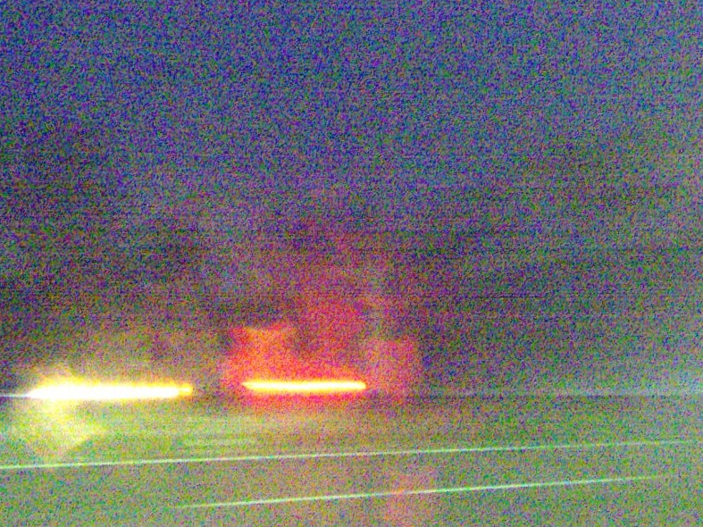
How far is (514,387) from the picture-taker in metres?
19.7

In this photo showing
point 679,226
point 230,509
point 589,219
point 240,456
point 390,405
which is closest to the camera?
point 230,509

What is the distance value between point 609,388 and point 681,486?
11.3 m

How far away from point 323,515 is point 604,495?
324 cm

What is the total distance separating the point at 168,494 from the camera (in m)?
9.04

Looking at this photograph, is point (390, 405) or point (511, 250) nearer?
point (390, 405)

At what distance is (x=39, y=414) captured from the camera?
42.9 feet

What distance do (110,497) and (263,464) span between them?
9.27 feet

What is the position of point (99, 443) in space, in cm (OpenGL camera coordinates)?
(-362, -253, -1314)

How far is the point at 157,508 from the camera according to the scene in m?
8.28

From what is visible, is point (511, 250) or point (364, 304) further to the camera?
point (364, 304)

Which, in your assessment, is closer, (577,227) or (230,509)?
(230,509)

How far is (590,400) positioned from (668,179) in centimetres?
1110

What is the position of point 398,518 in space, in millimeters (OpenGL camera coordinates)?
(444, -2281, -8027)

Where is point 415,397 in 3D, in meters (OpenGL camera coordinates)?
(1.15, -2.29, -15.47)

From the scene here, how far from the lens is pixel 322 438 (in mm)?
14389

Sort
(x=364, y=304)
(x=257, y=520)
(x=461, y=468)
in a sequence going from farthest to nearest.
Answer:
1. (x=364, y=304)
2. (x=461, y=468)
3. (x=257, y=520)

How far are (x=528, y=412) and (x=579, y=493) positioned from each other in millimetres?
7154

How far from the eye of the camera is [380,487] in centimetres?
974

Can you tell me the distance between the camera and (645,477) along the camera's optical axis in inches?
413

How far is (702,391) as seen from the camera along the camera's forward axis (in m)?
18.2

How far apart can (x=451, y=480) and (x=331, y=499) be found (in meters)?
1.78

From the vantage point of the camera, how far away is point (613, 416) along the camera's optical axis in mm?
17133
